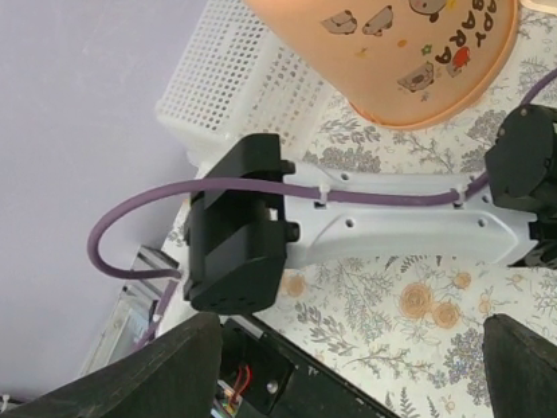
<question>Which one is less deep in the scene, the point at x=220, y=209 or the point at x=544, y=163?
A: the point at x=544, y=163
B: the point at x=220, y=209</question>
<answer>A</answer>
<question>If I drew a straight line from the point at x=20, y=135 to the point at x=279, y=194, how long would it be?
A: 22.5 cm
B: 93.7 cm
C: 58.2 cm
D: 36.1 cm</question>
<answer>C</answer>
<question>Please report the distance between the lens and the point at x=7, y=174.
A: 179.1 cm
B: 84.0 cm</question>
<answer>B</answer>
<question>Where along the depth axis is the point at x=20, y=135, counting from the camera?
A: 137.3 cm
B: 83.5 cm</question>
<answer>B</answer>
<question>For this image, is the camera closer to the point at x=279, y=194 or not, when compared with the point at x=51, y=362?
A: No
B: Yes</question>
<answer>B</answer>
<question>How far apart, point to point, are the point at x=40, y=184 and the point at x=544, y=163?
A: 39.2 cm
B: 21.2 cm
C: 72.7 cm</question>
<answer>C</answer>
